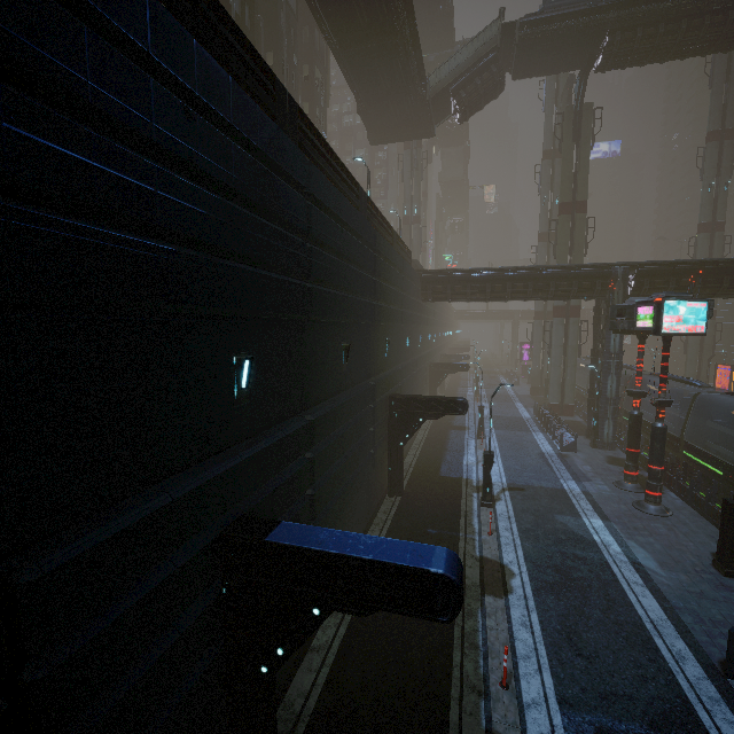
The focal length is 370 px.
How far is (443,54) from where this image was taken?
1754 inches

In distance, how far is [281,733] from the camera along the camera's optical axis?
734cm

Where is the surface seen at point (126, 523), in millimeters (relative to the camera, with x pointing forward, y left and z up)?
(4121, 2698, -1758)

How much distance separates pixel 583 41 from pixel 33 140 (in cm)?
3764

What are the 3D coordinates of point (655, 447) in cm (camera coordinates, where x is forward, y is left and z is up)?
(1617, -1271, -356)

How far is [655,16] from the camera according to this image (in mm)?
24891

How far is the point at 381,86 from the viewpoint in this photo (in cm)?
2764

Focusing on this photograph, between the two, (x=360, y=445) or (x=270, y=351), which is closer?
(x=270, y=351)

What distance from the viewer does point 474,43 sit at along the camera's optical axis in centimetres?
2816

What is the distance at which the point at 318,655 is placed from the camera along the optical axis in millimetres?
9094

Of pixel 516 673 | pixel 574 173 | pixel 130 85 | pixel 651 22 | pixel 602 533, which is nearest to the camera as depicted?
pixel 130 85

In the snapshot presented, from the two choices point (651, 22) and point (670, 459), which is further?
point (651, 22)

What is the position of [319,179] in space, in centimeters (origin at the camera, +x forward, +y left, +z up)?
(885, 115, 452)

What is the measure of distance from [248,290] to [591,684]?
1134cm

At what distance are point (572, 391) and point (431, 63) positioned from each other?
4277 centimetres

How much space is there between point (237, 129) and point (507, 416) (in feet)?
108

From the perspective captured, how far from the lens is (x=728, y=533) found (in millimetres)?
11922

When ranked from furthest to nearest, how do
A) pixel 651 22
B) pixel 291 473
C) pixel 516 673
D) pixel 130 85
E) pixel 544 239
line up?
1. pixel 544 239
2. pixel 651 22
3. pixel 516 673
4. pixel 291 473
5. pixel 130 85

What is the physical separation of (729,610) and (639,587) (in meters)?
2.14

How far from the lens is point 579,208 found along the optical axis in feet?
105

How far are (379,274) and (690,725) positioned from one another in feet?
47.9

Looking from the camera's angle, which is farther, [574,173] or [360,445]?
[574,173]

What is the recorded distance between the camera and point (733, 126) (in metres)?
36.8
